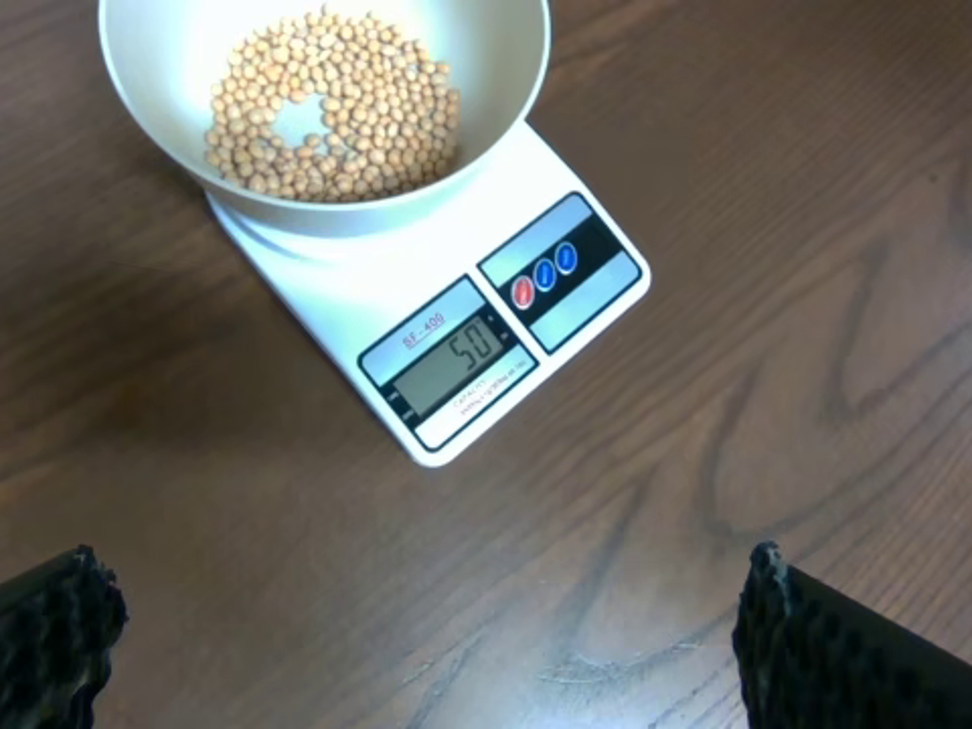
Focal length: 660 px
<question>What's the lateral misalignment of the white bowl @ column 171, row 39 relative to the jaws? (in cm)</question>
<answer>Left by 10.8 cm</answer>
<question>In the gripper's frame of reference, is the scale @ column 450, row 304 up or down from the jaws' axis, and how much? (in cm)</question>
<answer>Down by 3.7 cm</answer>
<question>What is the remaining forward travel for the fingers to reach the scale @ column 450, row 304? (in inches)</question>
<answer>8.5 in</answer>
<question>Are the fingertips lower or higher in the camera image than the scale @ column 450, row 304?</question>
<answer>Lower</answer>
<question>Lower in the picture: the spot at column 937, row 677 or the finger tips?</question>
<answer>The spot at column 937, row 677</answer>
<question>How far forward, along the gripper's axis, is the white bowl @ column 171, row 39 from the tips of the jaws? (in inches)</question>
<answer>9.1 in</answer>
